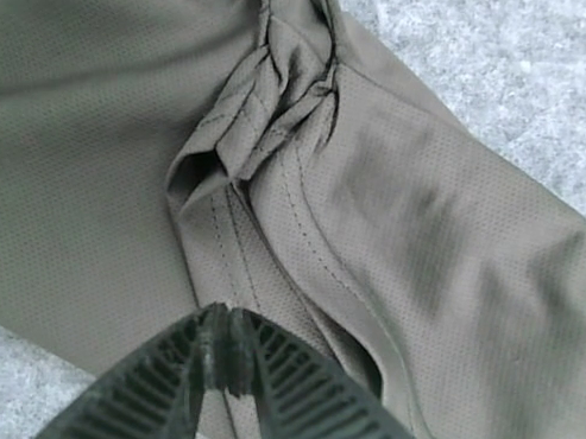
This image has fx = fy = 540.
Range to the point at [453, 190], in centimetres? Looks like 16 centimetres.
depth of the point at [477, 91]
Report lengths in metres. Roughly 0.17 metres.
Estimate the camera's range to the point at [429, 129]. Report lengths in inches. I'd say 6 inches.
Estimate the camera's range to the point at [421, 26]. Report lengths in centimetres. Roughly 17 centimetres from the viewpoint.
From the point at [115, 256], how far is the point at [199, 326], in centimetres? About 5 centimetres, straight-line.
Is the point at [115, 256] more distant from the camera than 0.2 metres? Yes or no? No
